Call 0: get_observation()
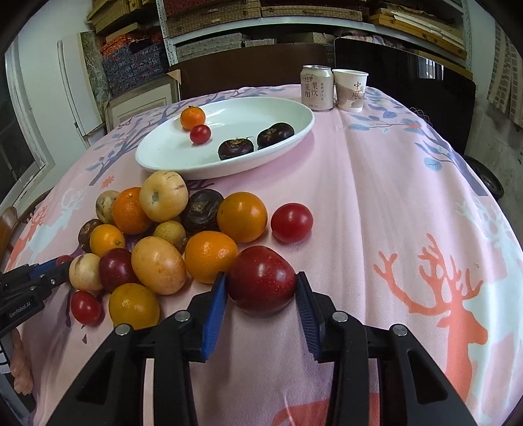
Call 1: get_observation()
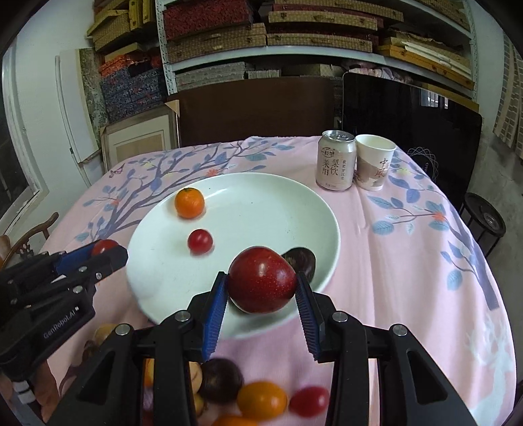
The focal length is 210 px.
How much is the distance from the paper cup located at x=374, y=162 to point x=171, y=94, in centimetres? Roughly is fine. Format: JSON {"value_cm": 116}
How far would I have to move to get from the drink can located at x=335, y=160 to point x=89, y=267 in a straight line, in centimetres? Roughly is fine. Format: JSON {"value_cm": 33}
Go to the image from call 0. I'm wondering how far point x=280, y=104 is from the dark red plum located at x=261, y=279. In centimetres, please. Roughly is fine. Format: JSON {"value_cm": 32}
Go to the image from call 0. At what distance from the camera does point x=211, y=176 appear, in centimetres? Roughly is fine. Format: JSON {"value_cm": 20}
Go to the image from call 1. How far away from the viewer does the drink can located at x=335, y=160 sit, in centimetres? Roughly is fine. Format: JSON {"value_cm": 30}
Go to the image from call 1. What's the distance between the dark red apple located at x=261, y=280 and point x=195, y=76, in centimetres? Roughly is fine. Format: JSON {"value_cm": 121}
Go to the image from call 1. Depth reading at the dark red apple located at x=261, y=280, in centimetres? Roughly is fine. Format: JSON {"value_cm": 11}
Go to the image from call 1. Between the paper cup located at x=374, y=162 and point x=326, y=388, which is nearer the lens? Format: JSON {"value": "point x=326, y=388"}
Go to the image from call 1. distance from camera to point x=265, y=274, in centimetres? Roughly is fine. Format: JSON {"value_cm": 11}
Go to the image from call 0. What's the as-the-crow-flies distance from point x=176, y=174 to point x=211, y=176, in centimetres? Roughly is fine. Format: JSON {"value_cm": 5}
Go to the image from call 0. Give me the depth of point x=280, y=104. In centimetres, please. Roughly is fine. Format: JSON {"value_cm": 32}
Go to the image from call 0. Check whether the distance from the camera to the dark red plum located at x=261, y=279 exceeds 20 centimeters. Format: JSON {"value": false}
